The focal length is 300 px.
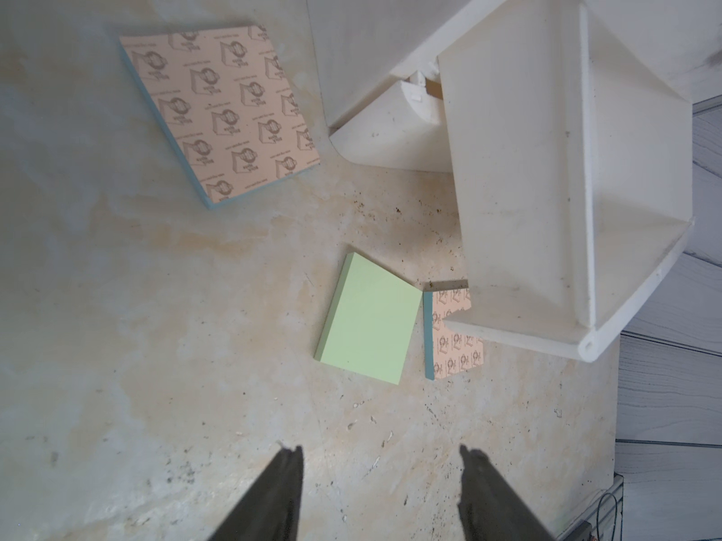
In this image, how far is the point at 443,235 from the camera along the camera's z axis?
0.963ft

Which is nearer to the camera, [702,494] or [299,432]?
[299,432]

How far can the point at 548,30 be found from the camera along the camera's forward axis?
0.406ft

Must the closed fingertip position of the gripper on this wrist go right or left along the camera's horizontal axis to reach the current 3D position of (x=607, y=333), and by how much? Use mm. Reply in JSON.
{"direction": "right", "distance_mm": 122}

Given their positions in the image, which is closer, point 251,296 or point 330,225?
point 251,296

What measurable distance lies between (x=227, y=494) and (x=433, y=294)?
0.658ft

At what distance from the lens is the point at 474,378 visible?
322 mm

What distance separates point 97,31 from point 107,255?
9.9cm

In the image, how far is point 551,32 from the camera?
0.404ft

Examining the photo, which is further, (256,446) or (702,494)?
(702,494)

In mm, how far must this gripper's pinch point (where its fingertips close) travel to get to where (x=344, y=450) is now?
151

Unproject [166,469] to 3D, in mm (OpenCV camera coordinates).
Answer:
(-104, 100, 160)

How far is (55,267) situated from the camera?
0.455ft

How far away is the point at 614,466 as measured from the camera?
63.3cm

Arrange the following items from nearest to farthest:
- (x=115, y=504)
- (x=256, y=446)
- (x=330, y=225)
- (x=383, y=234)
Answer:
(x=115, y=504)
(x=256, y=446)
(x=330, y=225)
(x=383, y=234)

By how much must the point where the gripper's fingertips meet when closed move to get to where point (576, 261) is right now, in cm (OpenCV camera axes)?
(9.1, -5.8, 3.6)

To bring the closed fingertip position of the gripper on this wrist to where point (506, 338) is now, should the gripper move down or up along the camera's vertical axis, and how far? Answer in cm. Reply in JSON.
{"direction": "up", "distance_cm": 2.0}

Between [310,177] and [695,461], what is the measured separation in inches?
33.51

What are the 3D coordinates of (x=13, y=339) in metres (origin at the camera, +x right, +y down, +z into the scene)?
(-0.147, 0.028, 0.131)

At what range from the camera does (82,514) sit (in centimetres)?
14.0

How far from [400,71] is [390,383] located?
209mm

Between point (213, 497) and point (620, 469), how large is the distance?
33.12 inches

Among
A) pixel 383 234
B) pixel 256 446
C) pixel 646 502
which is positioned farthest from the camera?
pixel 646 502

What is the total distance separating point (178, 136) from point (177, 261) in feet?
0.197

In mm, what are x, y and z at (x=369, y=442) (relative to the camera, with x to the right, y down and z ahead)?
(7, 129, 238)

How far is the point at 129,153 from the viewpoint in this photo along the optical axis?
0.155 metres

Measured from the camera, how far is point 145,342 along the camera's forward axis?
157mm
